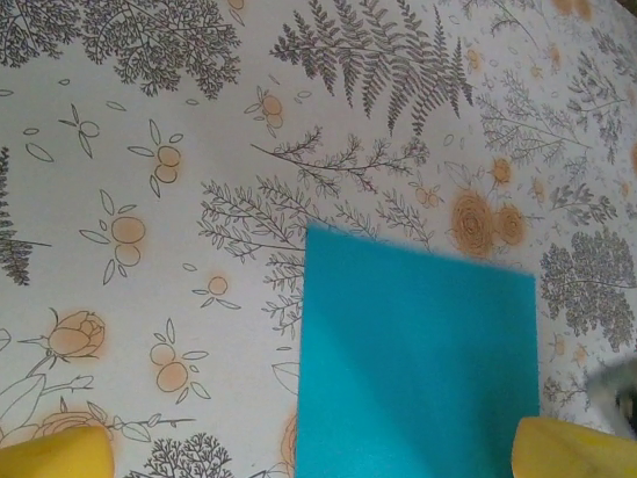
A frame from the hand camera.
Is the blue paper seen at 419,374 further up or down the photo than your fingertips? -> Up
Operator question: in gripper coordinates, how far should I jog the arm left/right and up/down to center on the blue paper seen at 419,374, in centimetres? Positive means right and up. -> [6.3, -8.7]
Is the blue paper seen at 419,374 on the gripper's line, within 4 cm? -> No
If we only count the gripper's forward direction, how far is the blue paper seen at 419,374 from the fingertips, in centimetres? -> 13.6
